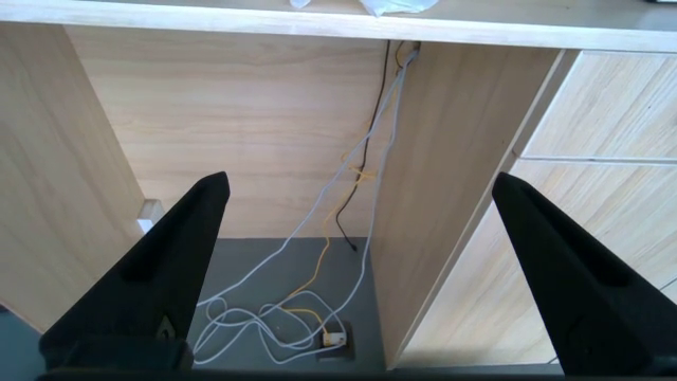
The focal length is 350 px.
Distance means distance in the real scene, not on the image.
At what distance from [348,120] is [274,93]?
0.197m

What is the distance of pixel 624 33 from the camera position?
0.298 meters

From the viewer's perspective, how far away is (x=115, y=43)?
762 millimetres

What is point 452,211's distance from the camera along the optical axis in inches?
22.72

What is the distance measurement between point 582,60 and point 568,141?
9.5 cm

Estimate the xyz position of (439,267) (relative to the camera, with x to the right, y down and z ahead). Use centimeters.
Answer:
(17.4, 11.9, 63.2)

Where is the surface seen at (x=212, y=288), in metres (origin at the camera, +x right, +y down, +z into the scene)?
(-0.412, 0.283, 1.143)

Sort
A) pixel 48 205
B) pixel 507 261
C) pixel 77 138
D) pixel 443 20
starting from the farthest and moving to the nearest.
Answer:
1. pixel 77 138
2. pixel 48 205
3. pixel 507 261
4. pixel 443 20

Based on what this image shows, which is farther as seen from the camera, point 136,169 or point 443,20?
point 136,169

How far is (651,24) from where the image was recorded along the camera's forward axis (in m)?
0.306

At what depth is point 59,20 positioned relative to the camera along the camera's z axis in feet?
0.876

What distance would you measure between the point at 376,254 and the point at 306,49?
65.3 centimetres

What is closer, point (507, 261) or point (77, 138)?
point (507, 261)

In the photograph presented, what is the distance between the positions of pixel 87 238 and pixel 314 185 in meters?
0.587

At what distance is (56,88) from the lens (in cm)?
72.0

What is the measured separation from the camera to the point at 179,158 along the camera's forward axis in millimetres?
992

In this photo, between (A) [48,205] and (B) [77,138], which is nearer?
(A) [48,205]

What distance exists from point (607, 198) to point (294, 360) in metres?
0.869

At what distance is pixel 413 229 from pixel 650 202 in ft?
1.299

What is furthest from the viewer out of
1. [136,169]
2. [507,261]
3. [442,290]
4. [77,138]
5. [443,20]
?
[136,169]

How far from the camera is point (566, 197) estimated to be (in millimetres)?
448

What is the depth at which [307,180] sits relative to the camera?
1071 mm

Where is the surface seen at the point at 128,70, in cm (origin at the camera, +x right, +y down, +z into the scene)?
(-48.2, -29.5, 80.5)
